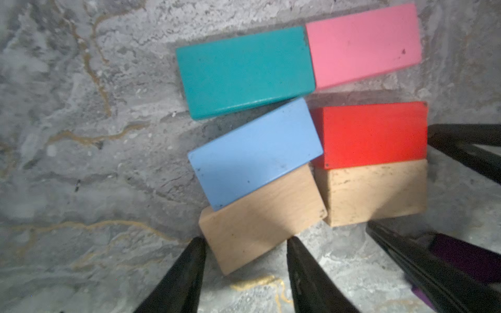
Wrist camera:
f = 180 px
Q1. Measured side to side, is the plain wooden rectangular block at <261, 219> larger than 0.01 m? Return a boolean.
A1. True

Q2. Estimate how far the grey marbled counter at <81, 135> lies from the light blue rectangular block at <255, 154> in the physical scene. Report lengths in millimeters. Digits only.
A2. 85

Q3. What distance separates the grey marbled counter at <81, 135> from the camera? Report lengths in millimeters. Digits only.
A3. 84

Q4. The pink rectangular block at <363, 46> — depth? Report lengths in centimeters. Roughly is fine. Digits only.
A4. 8

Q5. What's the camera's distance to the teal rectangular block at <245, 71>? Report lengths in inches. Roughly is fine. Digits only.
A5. 3

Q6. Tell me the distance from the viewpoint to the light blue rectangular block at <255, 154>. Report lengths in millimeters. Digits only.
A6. 82

